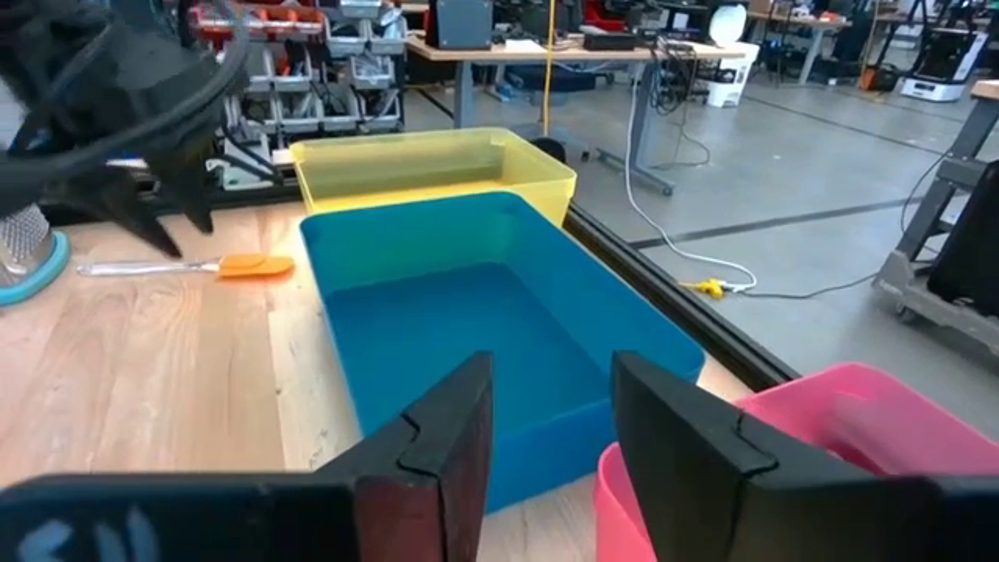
Input: am I lined up on the blue tray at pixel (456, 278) to within 0.05 m
Output: No.
Input: I want to know how far the yellow spatula is from the camera. [m]
Output: 0.436
Input: Is the blue tray still farther away than 0.15 m along the line the tool tip is pointing?
Output: Yes.
Input: How far should you strafe to line up with the yellow spatula? [m] Positive means right.
Output: -0.236
